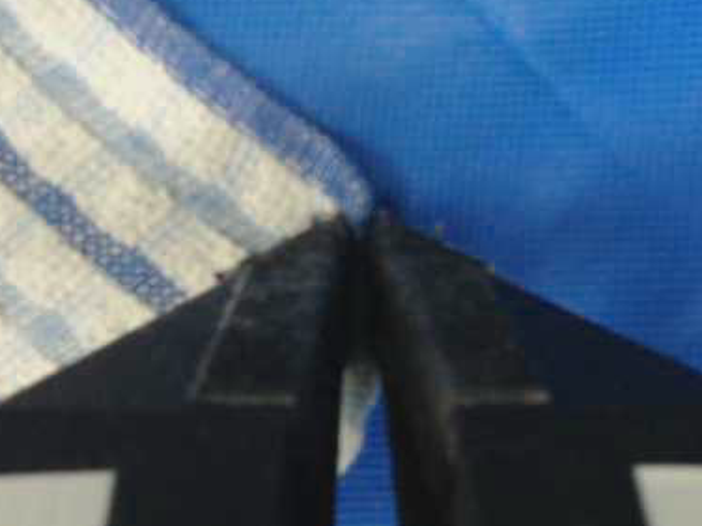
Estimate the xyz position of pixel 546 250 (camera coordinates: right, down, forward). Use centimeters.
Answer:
(2.5, -0.2, 15.6)

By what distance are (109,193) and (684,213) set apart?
0.248 ft

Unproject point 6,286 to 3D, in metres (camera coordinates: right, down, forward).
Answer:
(-0.047, 0.003, 0.165)

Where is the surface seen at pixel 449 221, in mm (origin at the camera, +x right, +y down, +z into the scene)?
(13, -5, 157)

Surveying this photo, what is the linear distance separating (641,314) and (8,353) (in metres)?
0.09

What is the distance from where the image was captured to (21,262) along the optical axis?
0.16 metres

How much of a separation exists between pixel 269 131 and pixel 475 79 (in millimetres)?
29

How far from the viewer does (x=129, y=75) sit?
0.537 feet

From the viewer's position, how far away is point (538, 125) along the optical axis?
0.507 feet

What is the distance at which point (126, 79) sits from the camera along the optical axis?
16.4 cm

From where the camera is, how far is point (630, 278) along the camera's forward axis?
6.15 inches

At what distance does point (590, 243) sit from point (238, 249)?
1.84 inches

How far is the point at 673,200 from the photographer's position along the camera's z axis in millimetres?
154

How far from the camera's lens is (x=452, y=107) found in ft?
0.51

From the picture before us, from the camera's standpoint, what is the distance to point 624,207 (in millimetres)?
155

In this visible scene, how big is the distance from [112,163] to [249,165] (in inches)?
0.73

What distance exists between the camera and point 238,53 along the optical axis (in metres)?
0.16

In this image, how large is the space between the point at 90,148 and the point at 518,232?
0.06 metres
